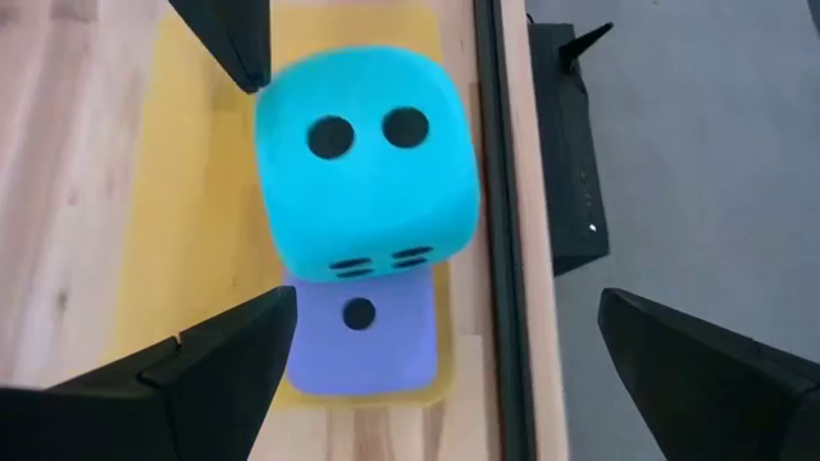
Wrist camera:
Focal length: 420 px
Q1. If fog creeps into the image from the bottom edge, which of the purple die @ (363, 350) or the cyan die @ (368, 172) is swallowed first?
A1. the purple die

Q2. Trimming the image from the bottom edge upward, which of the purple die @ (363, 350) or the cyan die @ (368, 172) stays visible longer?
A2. the cyan die

